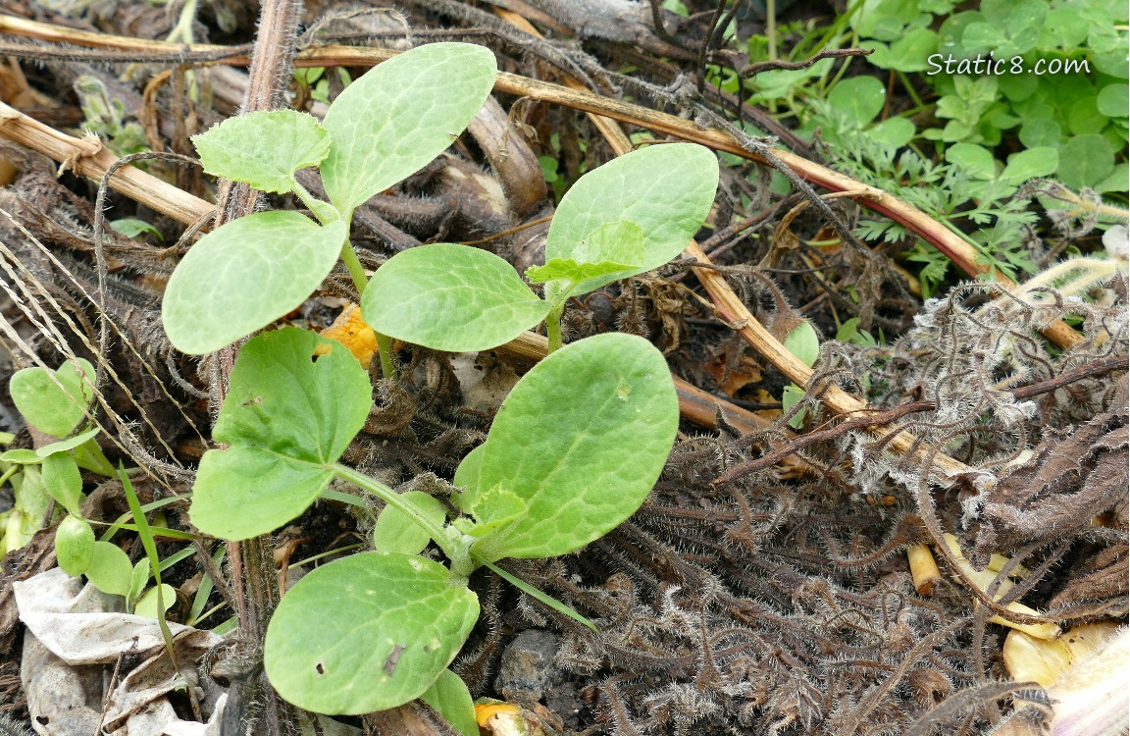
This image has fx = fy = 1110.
Operator: At what distance from the camera does the green leaf near (578, 446) appear in inches?
Robot: 7.9 inches.
Operator: At what distance from the camera does the green stem near (415, 515) appear in inches?
Robot: 7.9 inches.
Operator: At what distance from the camera does the yellow plant fragment near (1001, 590) appear in inches?
Robot: 8.9 inches.
